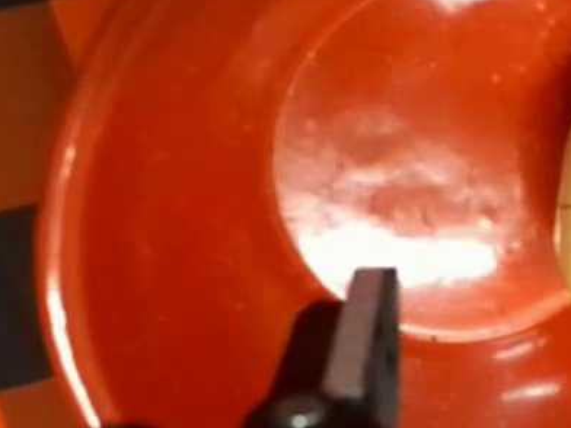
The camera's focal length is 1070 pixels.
Give an estimate of the distance between the red bowl at 179,171 and the surface at 156,242. Use centimeters. Leave out the unit.
=> 1.5
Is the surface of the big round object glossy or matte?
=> Glossy
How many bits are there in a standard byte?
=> A standard byte has eight bits.
Out of the surface at 184,133 and the surface at 462,344, which is closer in?
=> surface at 184,133
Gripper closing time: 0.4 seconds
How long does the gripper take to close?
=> The gripper takes 0.4 seconds to close.
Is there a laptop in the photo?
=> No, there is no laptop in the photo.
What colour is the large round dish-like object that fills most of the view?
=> Red
Does the gap between the lens and the red bowl at 179,171 exceed 10 cm? Yes or no?
=> yes
The surface at 482,406: more than 30 cm from the lens or not? Yes or no?
=> no
